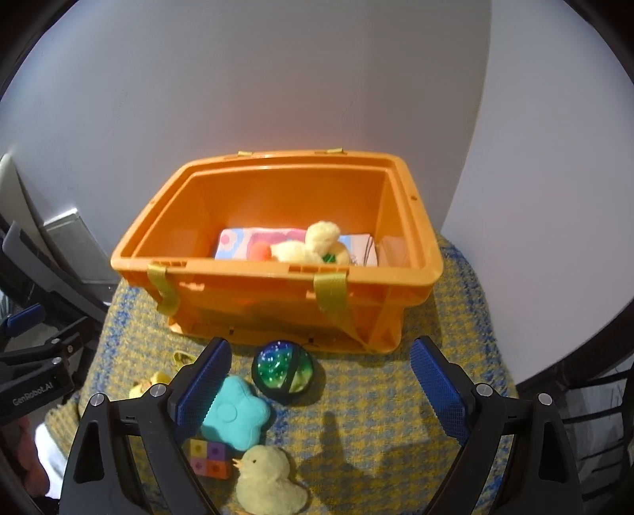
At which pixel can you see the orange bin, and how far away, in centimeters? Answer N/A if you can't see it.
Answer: (277,293), 17 cm
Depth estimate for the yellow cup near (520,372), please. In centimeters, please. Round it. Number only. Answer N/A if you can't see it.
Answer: N/A
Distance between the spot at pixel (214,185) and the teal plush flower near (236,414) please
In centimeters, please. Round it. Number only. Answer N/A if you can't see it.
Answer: 28
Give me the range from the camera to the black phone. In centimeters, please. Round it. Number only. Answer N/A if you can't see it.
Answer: N/A
